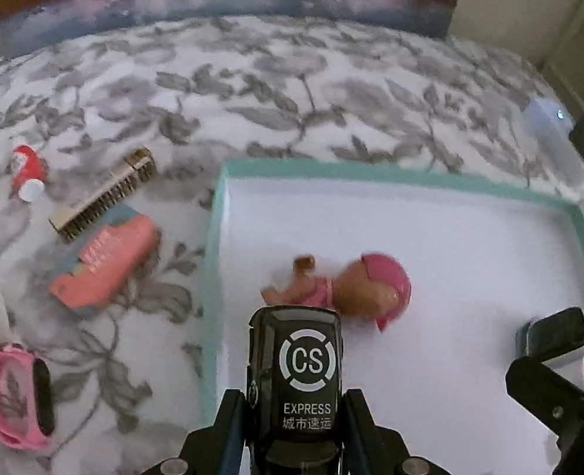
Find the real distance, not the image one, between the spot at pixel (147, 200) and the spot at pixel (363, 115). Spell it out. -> Nineteen centimetres
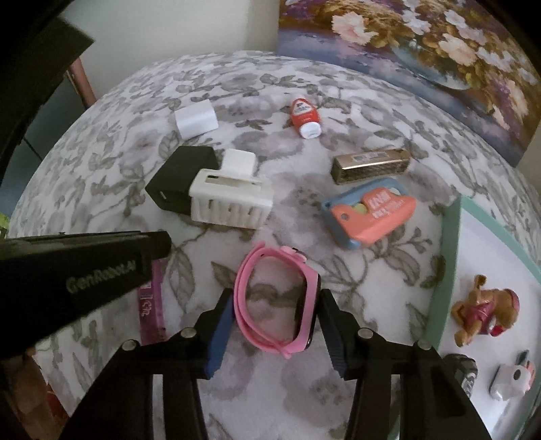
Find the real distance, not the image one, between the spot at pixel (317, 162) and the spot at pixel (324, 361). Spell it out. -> Sixteen centimetres
